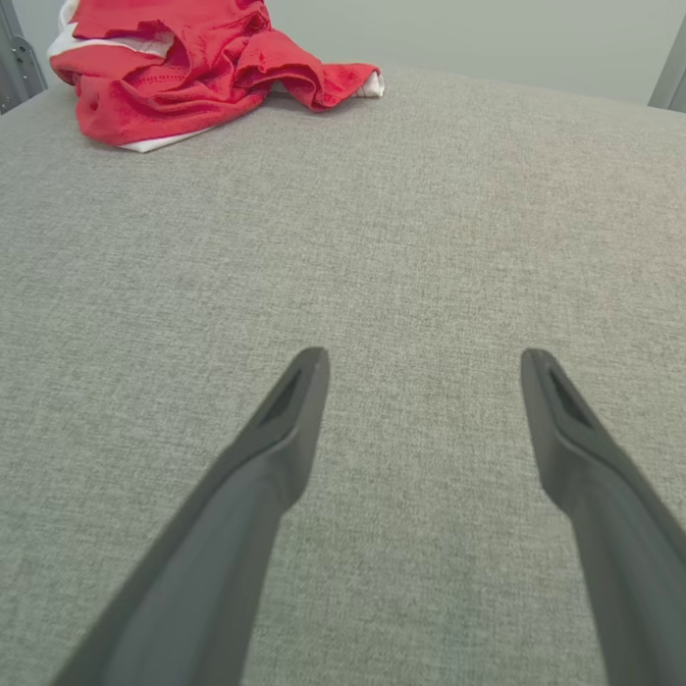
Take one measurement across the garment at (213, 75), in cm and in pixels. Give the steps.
True size ~ 19.6 cm
Opposite edges: (57, 75), (379, 75)
Apparent size = 379 - 57 = 322 px
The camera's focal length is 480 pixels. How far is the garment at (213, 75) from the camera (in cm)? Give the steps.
Depth = focal length * true size / apparent size = 480 * 19.6 / 322 = 29.2 cm
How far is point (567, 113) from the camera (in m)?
0.336
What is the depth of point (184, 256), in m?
0.196
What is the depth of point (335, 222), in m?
0.218
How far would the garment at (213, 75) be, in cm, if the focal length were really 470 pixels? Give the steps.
Depth = focal length * true size / apparent size = 470 * 19.6 / 322 = 28.6 cm
